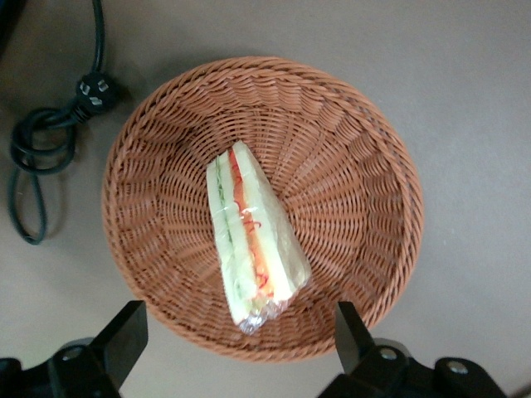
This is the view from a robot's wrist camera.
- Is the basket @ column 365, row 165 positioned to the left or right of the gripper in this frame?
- right
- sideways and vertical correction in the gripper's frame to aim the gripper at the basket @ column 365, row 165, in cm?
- 10.4 centimetres to the right, then 6.4 centimetres up
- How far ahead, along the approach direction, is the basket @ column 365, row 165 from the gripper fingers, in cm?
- 14.8 centimetres
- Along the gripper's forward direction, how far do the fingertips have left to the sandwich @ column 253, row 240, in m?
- 0.084 metres
